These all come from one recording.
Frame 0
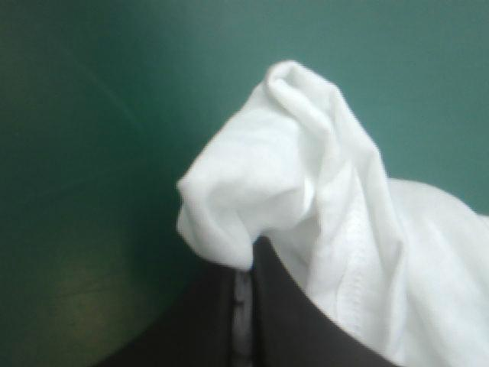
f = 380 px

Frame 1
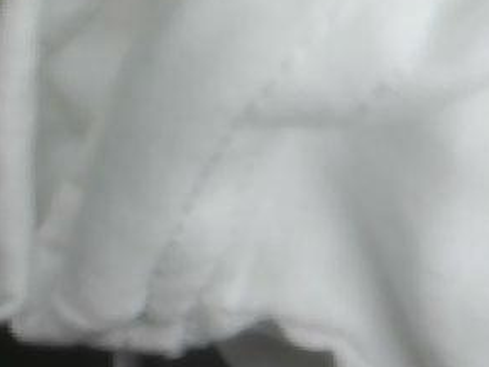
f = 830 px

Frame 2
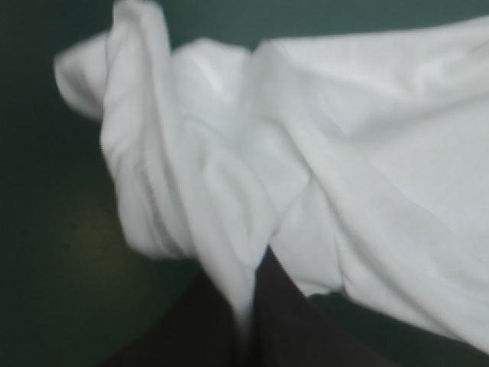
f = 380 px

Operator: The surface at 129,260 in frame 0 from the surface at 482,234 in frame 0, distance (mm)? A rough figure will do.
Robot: 129 mm.
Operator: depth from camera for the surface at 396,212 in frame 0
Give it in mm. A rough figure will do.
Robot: 138 mm.
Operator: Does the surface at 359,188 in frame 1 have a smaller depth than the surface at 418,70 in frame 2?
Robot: Yes.
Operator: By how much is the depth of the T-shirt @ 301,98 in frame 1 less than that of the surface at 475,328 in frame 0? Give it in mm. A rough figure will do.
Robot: 41 mm.
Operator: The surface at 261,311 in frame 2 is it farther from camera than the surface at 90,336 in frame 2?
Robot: No.
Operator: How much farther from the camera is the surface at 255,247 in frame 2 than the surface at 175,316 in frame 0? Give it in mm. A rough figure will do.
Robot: 31 mm.
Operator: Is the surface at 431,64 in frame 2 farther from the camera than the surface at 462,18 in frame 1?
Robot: Yes.
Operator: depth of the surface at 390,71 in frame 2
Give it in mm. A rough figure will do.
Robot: 209 mm.
